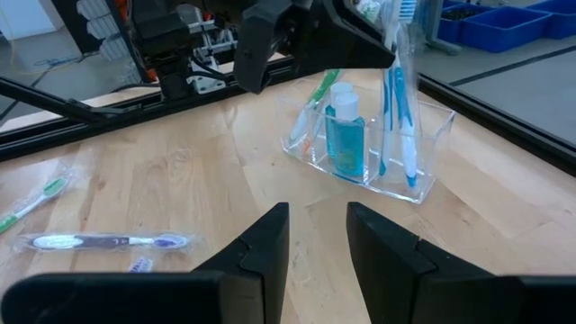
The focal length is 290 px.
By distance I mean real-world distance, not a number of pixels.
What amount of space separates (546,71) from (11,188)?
2947mm

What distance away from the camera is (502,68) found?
2.257 meters

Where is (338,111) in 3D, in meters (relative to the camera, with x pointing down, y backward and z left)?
(-0.049, -0.276, -0.047)

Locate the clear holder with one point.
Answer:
(365, 143)

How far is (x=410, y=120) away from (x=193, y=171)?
0.264 m

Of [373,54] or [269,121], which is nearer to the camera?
[373,54]

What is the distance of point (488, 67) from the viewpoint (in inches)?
90.66

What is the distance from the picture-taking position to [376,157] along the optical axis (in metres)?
0.307

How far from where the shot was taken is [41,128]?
488 millimetres

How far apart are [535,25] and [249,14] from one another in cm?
334.1

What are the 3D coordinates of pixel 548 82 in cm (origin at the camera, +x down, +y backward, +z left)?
(-56.5, -200.8, -180.9)

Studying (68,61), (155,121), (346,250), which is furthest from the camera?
(68,61)

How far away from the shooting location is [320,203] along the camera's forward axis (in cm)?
30.2

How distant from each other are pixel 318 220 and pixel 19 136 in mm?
531

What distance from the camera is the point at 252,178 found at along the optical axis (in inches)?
13.74

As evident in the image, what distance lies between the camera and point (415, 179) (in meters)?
0.293

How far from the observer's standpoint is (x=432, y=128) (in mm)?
376

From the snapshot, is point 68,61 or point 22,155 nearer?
point 22,155
